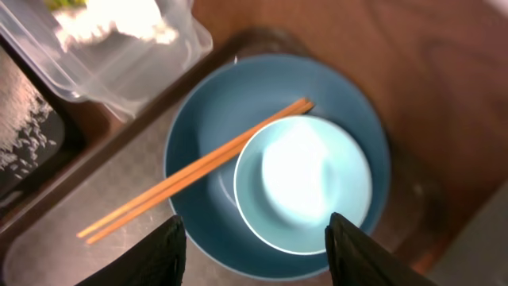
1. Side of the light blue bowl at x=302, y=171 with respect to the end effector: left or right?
right
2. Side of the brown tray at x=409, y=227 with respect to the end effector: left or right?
right
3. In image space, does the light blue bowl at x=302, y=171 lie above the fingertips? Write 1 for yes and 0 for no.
1
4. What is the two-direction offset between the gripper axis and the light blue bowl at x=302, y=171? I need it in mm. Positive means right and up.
(52, -68)
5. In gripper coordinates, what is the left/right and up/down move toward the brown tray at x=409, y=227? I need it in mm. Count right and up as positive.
(164, -121)
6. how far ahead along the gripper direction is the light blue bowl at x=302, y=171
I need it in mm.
159
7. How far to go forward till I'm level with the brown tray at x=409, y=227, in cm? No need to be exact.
13
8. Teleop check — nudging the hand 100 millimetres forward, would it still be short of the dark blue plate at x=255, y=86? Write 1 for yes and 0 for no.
1
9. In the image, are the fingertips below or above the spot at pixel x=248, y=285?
above
